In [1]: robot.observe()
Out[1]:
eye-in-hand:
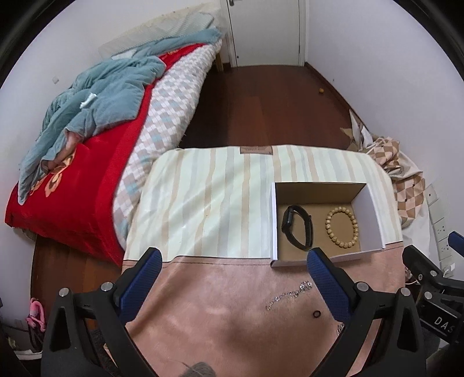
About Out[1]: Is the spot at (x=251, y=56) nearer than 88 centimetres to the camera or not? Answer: No.
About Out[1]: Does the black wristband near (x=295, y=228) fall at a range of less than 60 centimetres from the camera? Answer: Yes.
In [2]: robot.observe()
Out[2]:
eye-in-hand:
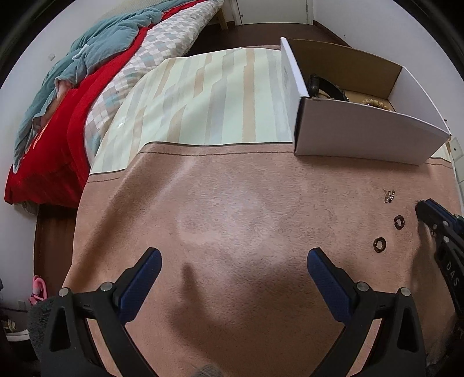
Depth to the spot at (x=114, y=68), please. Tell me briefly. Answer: Estimated at 26.6 centimetres.
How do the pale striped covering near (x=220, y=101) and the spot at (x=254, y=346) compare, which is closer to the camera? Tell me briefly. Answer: It looks like the spot at (x=254, y=346) is nearer.
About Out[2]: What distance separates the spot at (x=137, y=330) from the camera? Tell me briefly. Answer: Approximately 12.1 centimetres.
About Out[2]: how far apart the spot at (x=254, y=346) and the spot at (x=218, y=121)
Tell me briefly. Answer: Approximately 21.8 centimetres.
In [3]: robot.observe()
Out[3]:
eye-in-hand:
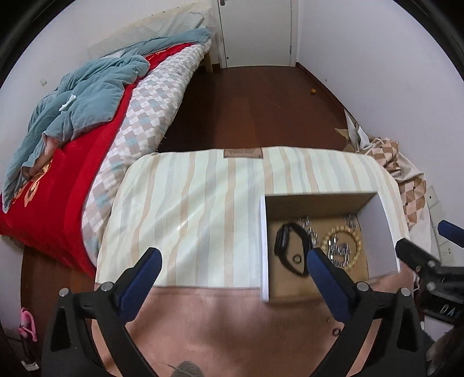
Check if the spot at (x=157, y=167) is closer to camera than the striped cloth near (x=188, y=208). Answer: No.
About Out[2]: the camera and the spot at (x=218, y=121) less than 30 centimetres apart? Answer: Yes.
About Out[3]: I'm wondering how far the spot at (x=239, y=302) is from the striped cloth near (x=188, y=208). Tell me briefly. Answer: I'd say 16.1 centimetres.
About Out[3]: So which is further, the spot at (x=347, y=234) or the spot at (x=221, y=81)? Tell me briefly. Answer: That's the spot at (x=221, y=81).
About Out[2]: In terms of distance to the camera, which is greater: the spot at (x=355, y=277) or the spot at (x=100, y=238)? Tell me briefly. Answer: the spot at (x=100, y=238)
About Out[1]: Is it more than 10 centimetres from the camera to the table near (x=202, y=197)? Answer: Yes.
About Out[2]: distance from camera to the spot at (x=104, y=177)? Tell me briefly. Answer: Roughly 18.9 centimetres.
